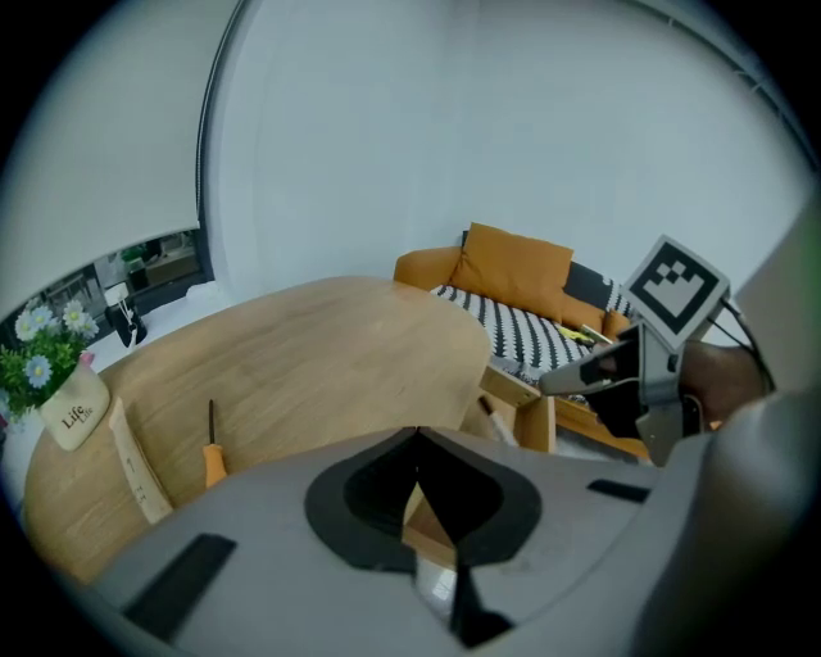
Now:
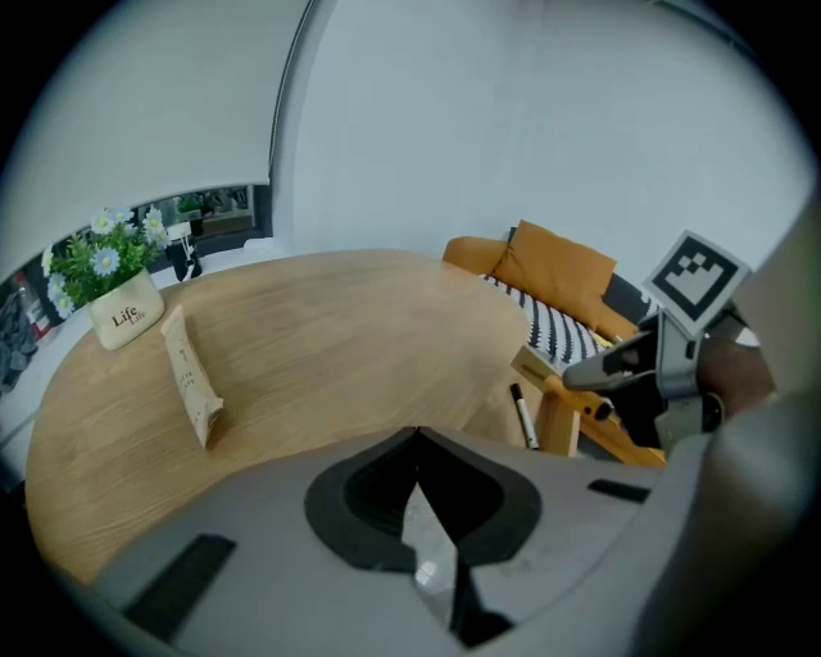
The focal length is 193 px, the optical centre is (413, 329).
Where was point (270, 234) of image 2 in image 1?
[211, 277]
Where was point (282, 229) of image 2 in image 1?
[221, 272]
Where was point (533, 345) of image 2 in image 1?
[499, 356]
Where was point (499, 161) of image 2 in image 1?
[443, 165]
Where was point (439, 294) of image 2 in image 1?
[389, 328]
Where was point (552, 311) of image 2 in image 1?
[514, 311]
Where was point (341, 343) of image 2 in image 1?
[281, 421]
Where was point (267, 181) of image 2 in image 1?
[197, 225]
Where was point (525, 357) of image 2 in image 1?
[492, 376]
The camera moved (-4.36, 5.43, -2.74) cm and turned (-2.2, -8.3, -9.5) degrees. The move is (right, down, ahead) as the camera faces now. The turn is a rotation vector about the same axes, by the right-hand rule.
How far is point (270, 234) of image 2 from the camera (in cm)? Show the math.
In image 1: (211, 277)
Lens distortion: too large to triangulate
Depth ~ 60.3 cm
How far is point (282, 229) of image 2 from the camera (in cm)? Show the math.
In image 1: (221, 272)
Lens distortion: too large to triangulate
Depth ~ 52.6 cm
